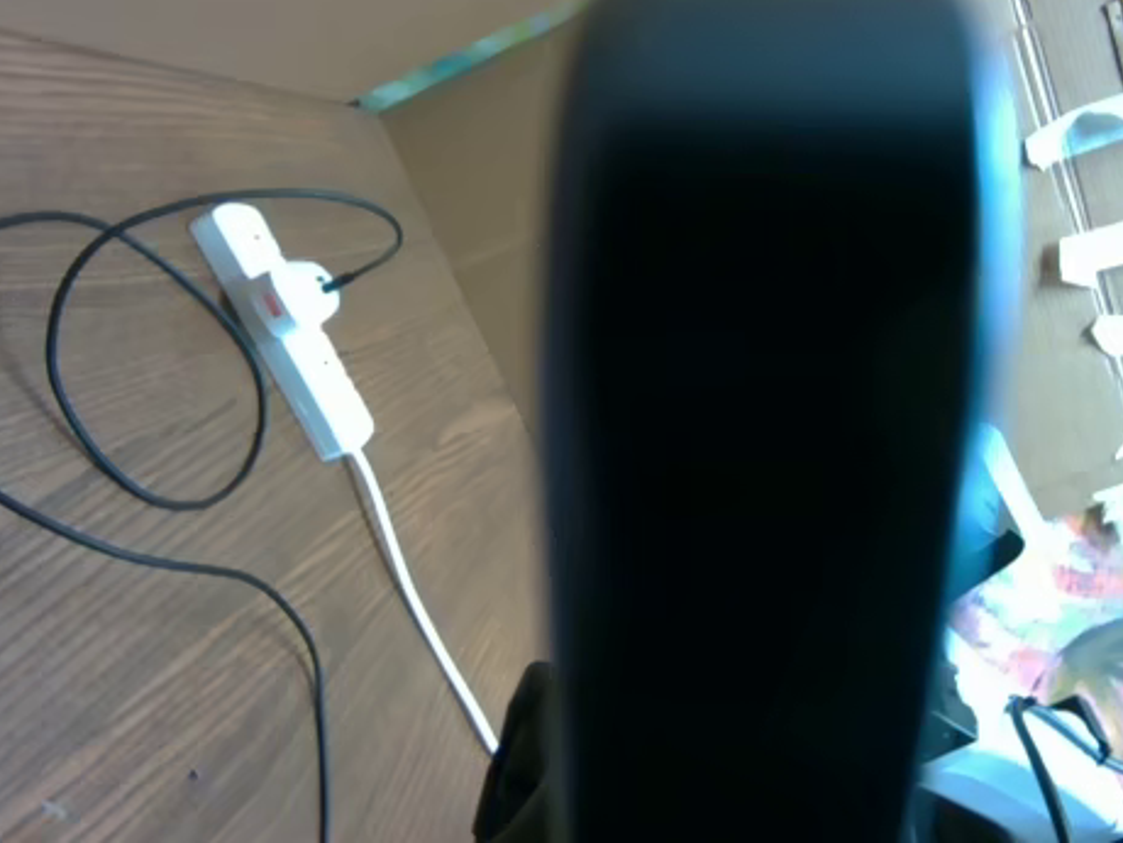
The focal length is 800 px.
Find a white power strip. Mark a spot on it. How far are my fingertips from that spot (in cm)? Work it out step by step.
Where the fingertips would meet: pixel (660, 686), depth ~ 9.5 cm
White power strip: pixel (284, 304), depth ~ 57.7 cm
Forward = object depth - fingertip depth = 57.7 - 9.5 = 48.2 cm
Right of the fingertips ~ -28.0 cm
Down from the fingertips ~ -10.7 cm
Total distance = sqrt(forward**2 + right**2 + down**2) = sqrt(48.2**2 + (-28.0)**2 + (-10.7)**2) = 56.8 cm
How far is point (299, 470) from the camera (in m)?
0.599
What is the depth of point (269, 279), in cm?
57.7
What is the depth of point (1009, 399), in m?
1.014
